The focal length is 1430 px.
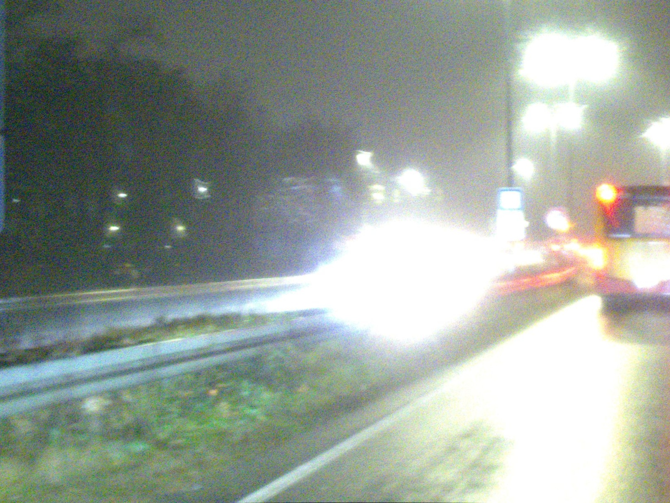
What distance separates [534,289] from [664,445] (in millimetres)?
25727

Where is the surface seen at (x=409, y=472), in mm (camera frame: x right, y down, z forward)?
(502, 1477, 9665)

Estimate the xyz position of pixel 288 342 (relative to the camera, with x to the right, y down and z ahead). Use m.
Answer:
(-0.47, 0.91, 14.40)

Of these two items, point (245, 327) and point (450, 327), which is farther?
point (450, 327)

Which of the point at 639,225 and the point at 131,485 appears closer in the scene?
the point at 131,485

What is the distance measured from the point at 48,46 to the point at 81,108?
0.44 meters

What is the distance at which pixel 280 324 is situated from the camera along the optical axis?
13995mm

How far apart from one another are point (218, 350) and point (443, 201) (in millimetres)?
25493

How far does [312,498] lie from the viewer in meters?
8.60

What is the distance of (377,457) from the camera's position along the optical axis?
10.3m

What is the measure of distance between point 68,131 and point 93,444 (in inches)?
98.5

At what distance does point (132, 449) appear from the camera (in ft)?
33.4

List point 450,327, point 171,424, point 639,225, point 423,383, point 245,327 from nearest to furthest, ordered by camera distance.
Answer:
point 171,424 → point 245,327 → point 423,383 → point 450,327 → point 639,225

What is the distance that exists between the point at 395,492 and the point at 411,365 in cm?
858

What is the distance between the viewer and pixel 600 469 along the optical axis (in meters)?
9.91

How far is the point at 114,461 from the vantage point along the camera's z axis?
31.7 ft

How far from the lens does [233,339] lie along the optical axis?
1250 cm

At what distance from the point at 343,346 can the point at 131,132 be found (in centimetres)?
994

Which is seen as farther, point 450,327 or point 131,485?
point 450,327

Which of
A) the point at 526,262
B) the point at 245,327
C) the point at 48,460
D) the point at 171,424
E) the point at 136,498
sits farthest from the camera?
the point at 526,262

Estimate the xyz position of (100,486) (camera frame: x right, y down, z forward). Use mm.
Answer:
(-1451, 1438, 8888)

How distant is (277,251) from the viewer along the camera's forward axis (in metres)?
62.7

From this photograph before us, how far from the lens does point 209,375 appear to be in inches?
484
